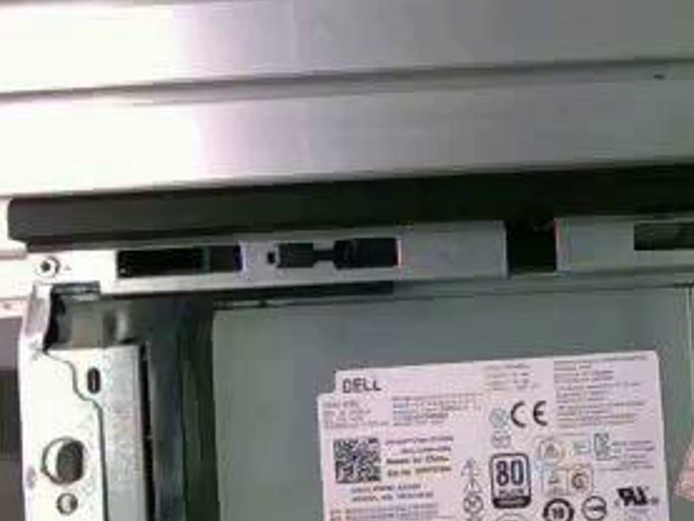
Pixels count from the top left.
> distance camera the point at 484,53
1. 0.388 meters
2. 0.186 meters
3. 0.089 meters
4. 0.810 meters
1
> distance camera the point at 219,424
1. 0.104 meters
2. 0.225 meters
2
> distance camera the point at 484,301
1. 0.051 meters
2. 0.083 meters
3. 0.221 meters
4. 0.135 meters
3
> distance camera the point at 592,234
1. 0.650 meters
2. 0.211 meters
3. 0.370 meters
2
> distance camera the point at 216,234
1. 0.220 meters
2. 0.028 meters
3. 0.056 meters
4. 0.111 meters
1
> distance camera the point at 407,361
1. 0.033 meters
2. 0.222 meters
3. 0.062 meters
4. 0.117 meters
2
